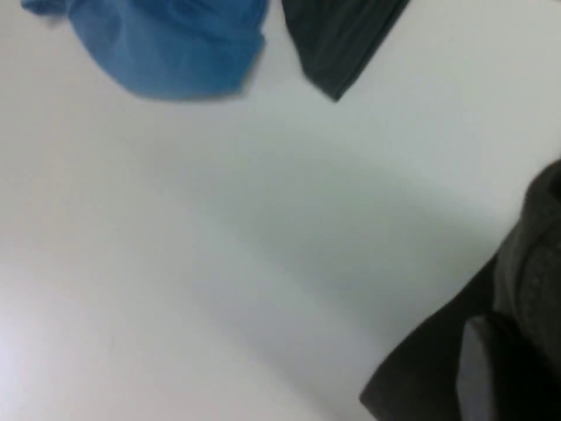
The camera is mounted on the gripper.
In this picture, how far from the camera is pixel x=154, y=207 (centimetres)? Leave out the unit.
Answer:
41.3
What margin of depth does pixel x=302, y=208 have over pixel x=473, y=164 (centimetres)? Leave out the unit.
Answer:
5.6
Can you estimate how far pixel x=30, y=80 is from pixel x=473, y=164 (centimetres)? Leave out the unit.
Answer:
45.8
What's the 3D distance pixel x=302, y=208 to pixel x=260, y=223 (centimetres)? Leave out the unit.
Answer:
3.3
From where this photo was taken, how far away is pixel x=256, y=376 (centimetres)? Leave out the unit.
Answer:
32.6
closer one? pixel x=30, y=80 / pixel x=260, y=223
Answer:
pixel x=260, y=223
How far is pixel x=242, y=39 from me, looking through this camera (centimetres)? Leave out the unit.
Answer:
38.0
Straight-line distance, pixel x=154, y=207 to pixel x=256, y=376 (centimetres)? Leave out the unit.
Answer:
15.7
